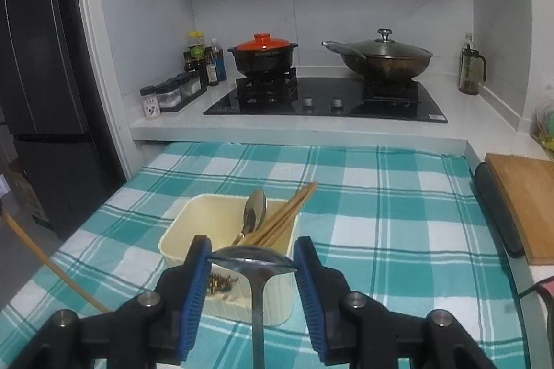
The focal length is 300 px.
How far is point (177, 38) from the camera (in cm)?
114.9
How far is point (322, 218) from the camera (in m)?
0.53
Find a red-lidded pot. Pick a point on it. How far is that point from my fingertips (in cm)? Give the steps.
Where the fingertips would meet: at (253, 246), depth ≈ 12.9 cm
Red-lidded pot: at (260, 55), depth ≈ 92.3 cm
Forward = object depth − fingertip depth = 92.3 − 12.9 = 79.4 cm
Right of the fingertips ≈ 2.9 cm
Down from the fingertips ≈ -39.8 cm
Total distance = √(forward² + right² + down²) = √(79.4² + 2.9² + (-39.8)²) = 88.9 cm
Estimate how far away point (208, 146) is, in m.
0.84
